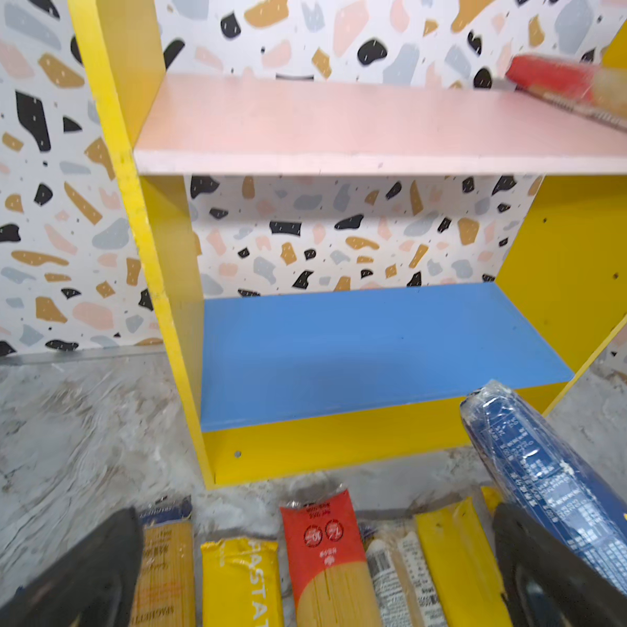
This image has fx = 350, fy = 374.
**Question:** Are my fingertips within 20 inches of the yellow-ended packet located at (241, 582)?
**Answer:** yes

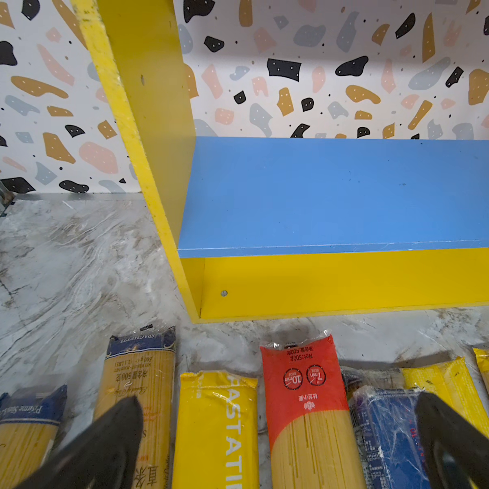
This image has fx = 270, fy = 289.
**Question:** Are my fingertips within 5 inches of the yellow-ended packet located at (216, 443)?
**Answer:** no

